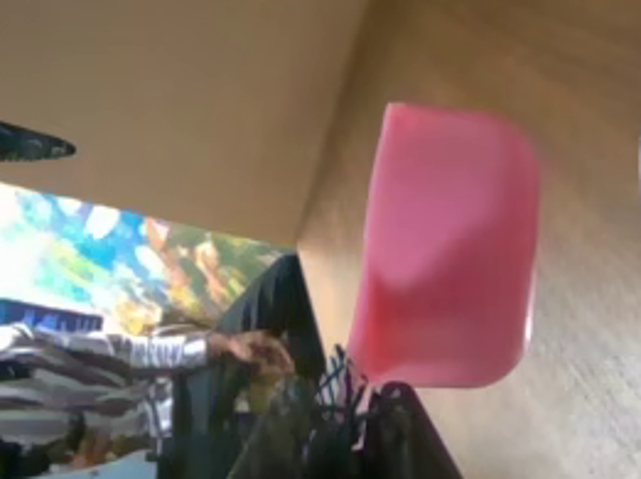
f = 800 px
- The pink scoop at x=443, y=318 — how wide is it in reality? No need to be exact.
- I'd put it at 2 cm.
- Actual length of the pink scoop at x=443, y=318, please. No need to be exact.
- Around 4 cm long.
- Find the distance between the pink scoop at x=443, y=318 and the camera. No need to be exact.
- I'd estimate 11 cm.
